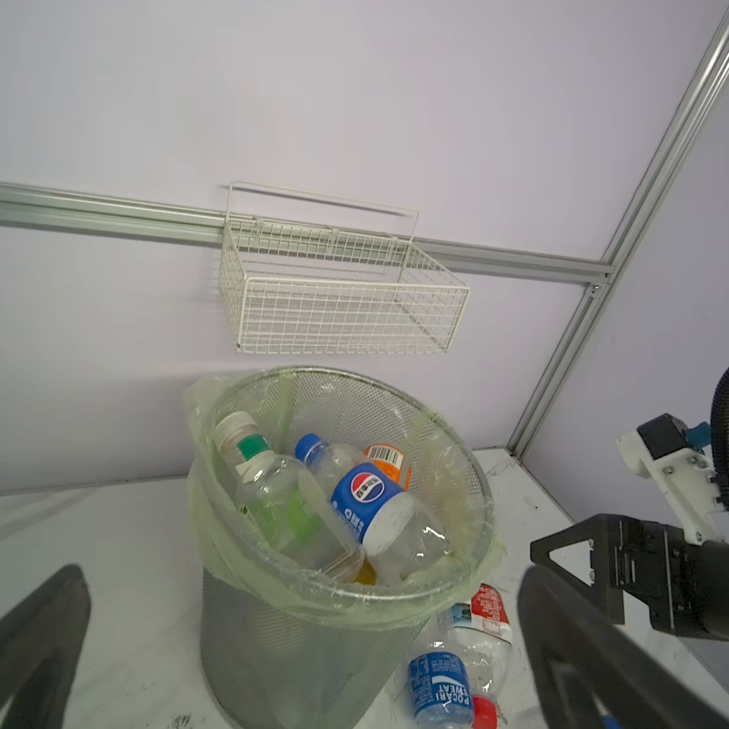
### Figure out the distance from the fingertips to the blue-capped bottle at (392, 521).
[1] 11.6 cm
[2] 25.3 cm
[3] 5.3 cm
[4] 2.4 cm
2

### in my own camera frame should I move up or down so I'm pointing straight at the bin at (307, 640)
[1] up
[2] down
2

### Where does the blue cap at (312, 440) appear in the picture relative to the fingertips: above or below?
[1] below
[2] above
2

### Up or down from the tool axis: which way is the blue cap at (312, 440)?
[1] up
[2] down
2

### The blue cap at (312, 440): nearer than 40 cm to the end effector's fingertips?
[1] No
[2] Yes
2

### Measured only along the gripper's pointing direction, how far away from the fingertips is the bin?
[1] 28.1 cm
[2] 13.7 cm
2

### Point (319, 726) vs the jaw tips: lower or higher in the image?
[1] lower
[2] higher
1

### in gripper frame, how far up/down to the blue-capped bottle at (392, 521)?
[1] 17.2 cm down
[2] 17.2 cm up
1

